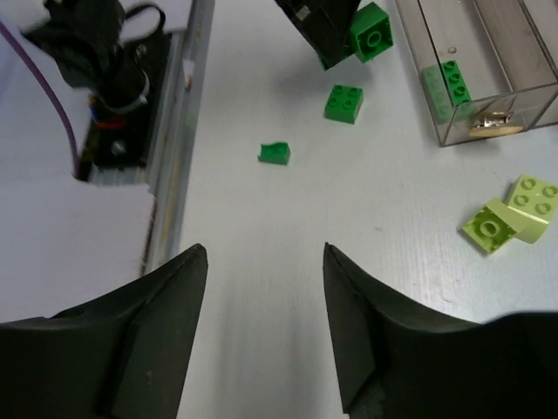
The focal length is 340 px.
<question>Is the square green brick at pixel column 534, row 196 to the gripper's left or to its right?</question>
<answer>right</answer>
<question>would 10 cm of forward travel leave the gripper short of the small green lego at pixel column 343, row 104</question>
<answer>yes</answer>
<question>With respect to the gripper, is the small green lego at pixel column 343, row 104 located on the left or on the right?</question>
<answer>right</answer>
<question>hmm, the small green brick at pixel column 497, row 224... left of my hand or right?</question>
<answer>right</answer>
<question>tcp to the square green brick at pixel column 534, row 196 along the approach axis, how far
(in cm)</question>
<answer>approximately 10.6 cm</answer>
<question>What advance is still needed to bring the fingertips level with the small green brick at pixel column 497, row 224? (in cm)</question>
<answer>approximately 8.4 cm</answer>
